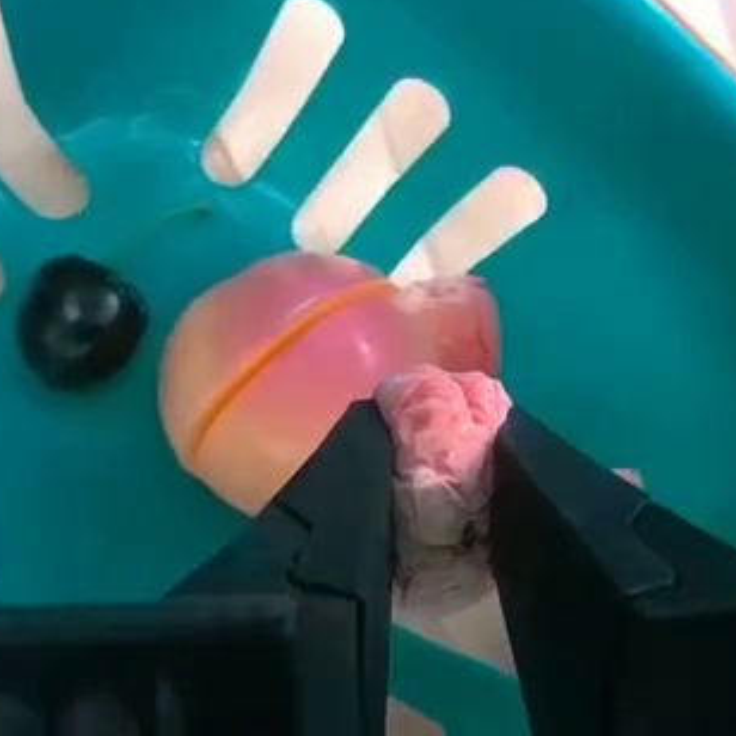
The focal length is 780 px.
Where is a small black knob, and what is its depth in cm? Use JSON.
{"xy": [80, 319], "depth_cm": 14.8}
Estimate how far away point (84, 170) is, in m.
0.169
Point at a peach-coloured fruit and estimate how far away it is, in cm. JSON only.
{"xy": [266, 373], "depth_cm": 12.2}
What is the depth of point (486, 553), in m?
0.095
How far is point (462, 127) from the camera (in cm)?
15.6
